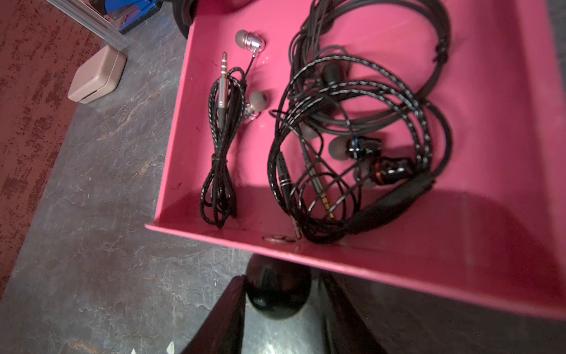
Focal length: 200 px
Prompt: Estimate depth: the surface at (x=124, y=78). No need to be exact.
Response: 0.34 metres.

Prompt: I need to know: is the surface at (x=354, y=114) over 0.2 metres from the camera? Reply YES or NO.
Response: NO.

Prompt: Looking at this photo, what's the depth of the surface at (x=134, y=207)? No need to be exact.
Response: 0.22 metres.

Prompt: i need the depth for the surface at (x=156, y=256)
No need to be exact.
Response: 0.18 metres.

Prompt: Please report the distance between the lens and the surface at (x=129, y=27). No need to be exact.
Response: 0.39 metres.

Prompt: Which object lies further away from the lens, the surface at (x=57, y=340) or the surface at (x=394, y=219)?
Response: The surface at (x=57, y=340).

